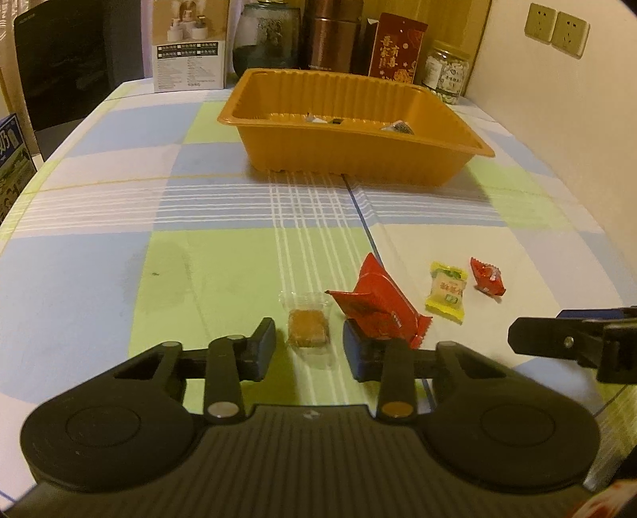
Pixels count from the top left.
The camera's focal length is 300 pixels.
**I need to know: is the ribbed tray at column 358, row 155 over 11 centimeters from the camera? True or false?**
true

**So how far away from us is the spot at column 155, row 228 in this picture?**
It's roughly 21.8 centimeters from the lens.

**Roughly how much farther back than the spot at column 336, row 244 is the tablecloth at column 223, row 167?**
I'd say 5.2 centimeters.

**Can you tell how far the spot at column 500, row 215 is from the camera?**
I'd say 29.4 centimeters.

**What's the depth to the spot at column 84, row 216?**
It's about 21.4 centimeters away.

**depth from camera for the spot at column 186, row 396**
I'd estimate 13.6 centimeters.

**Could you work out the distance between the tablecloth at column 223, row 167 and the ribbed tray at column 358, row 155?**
Somewhere around 13.5 centimeters.

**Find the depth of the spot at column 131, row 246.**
Approximately 20.2 centimeters.

